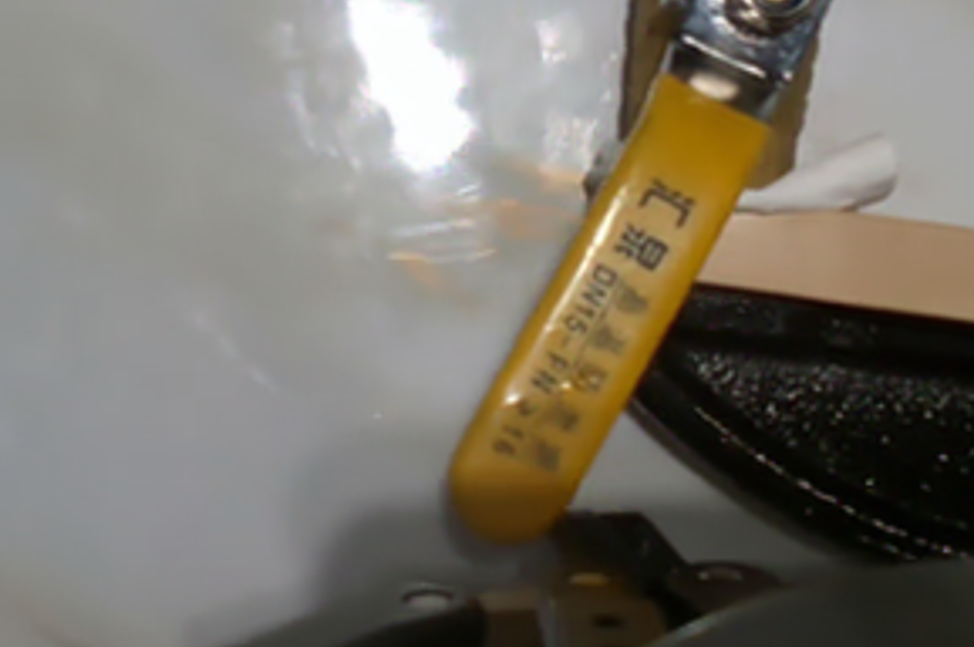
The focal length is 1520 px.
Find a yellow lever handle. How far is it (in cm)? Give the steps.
Location: (665, 200)
Opposite edges: (485, 533), (718, 103)
Size in pixels = sqrt((718 - 485)^2 + (533 - 103)^2) = 489 px
True size: about 7.3 cm
Distance = focal length * true size / size in pixels = 1520 * 7.3 / 489 = 22.7 cm
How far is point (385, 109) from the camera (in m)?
0.270
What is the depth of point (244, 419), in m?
0.269
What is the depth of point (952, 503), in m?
0.248
